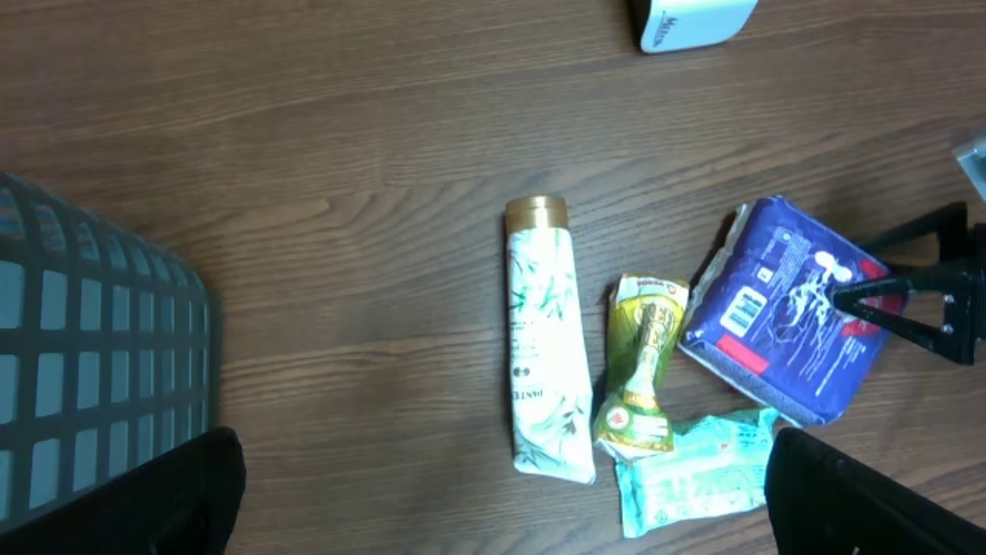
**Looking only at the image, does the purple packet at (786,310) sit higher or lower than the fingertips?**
higher

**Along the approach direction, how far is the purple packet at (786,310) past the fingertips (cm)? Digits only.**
23.7

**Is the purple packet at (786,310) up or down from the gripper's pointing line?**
down

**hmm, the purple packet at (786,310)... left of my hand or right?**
right

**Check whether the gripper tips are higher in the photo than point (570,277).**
no

